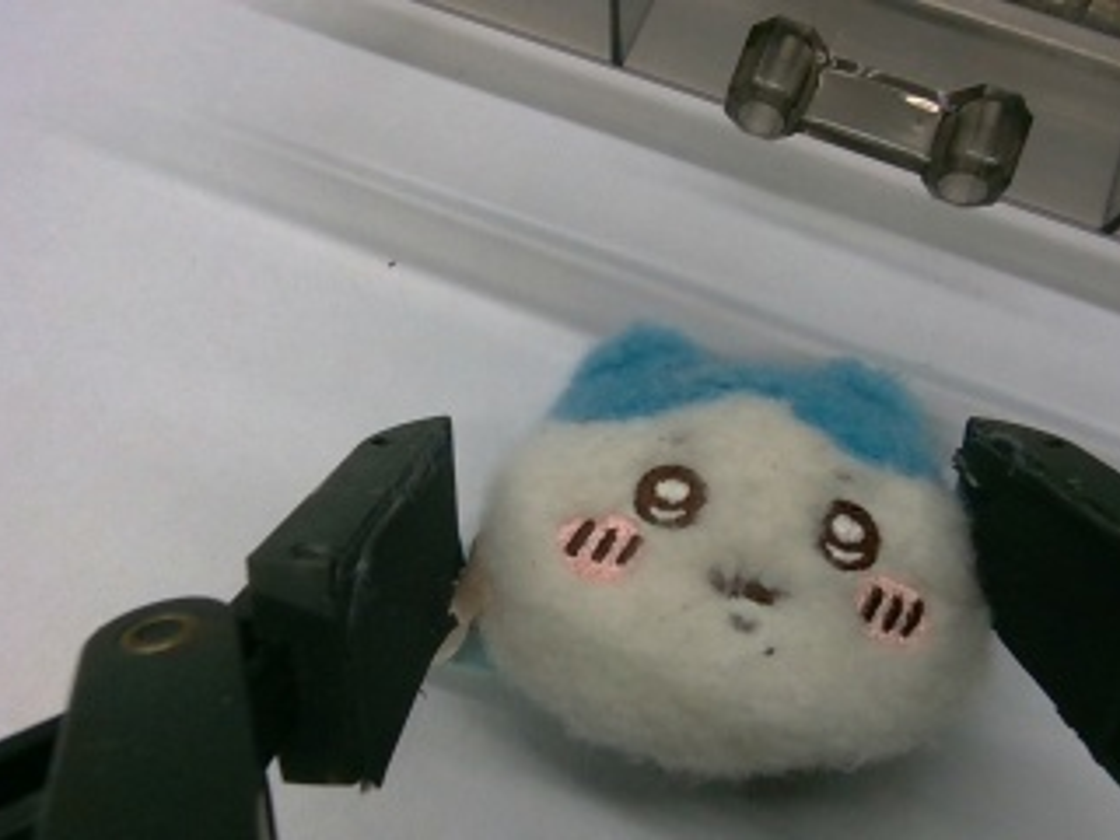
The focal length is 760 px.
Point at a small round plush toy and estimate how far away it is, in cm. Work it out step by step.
Location: (736, 621)
Edge pixels: (485, 519), (985, 605)
Span in pixels = sqrt((985 - 485)**2 + (605 - 519)**2) = 507 px
Actual span ~ 5.7 cm
Distance = focal length * actual span / span in pixels = 760 * 5.7 / 507 = 8.5 cm
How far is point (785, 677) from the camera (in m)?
0.077
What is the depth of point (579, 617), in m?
0.079
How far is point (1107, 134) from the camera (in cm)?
8.6
